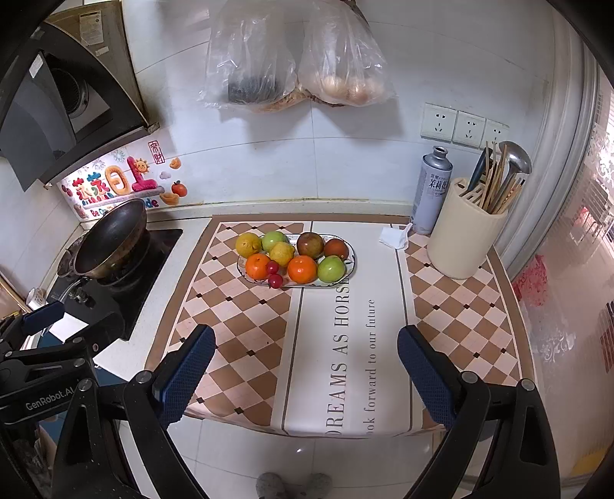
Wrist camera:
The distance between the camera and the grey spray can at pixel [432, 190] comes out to 495 mm.
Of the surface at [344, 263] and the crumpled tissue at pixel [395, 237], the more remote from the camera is the crumpled tissue at pixel [395, 237].
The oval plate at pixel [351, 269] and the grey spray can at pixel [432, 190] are 279 mm apart.
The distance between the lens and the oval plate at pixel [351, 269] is 514 mm.
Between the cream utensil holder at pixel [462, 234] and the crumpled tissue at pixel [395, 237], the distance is 198 mm.
